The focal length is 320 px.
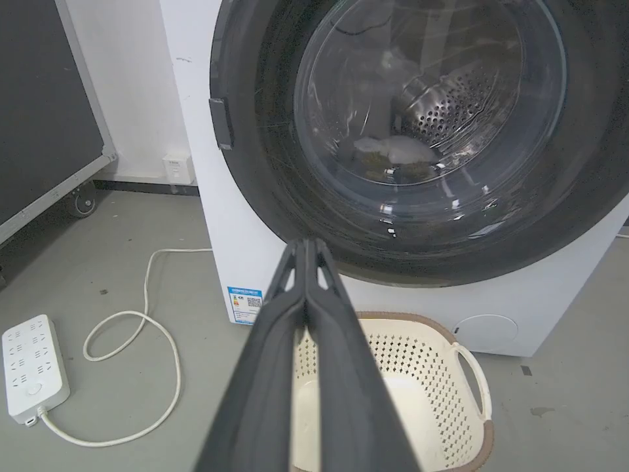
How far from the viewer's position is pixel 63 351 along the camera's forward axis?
665 millimetres

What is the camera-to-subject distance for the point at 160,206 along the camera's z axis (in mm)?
1126

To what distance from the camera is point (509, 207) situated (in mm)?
399

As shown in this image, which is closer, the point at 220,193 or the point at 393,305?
the point at 220,193

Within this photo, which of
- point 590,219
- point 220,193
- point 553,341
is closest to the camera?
point 590,219

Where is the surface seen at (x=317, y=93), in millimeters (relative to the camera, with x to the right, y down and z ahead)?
(3, -180, 400)

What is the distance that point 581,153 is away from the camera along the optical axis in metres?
0.340

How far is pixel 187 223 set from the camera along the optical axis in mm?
1035

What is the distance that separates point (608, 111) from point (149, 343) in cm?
82.9

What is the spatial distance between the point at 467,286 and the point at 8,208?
1.032 metres

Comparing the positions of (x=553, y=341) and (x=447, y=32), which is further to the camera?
(x=553, y=341)

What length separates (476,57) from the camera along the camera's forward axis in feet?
1.177

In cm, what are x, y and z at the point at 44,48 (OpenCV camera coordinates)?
(-71.0, -49.3, 78.5)

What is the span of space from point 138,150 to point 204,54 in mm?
885

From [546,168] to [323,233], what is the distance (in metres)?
0.283

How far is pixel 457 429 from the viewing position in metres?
0.468

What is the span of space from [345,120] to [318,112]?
1.51 inches

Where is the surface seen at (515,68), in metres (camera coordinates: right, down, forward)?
(0.229, -0.191, 0.356)

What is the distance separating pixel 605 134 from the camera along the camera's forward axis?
324 millimetres

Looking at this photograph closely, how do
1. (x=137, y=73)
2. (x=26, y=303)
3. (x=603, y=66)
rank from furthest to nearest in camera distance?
(x=137, y=73) → (x=26, y=303) → (x=603, y=66)

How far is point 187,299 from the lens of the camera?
777 millimetres

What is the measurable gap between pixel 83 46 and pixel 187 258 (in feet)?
2.346
